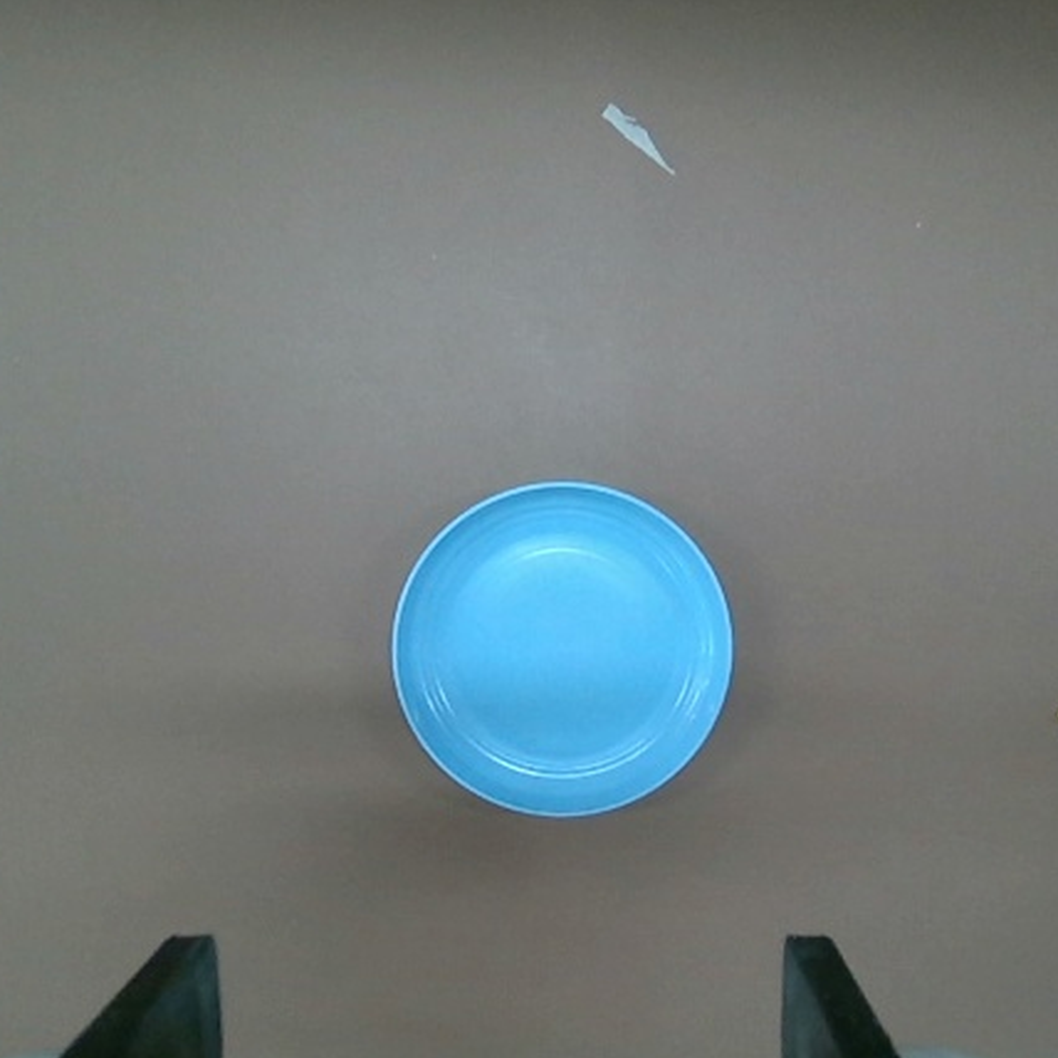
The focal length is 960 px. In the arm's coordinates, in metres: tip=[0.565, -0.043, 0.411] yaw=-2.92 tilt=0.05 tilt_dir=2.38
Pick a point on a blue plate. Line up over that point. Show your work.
Blue plate: pixel (564, 621)
Where the gripper would land: (526, 606)
Gap right in the picture ~ 0.023 m
Gap up in the picture ~ -0.009 m
Picture right, in the arm's axes = (cos(yaw), sin(yaw)) = (cos(-2.92), sin(-2.92)) = (-0.976, -0.220)
Picture up, in the arm's axes = (-sin(yaw), cos(yaw)) = (0.220, -0.976)
Move = gap right * picture right + gap up * picture up = 0.023 * (-0.976, -0.220) + (-0.009) * (0.220, -0.976) = (-0.024, 0.004) m
Target = tip + move = (0.565, -0.043) + (-0.024, 0.004) = (0.541, -0.039) m
Length of the move = sqrt((-0.024)**2 + 0.004**2) = 0.024 m
Lined up already (within 0.02 m)? 0.024 >= 0.02, so no
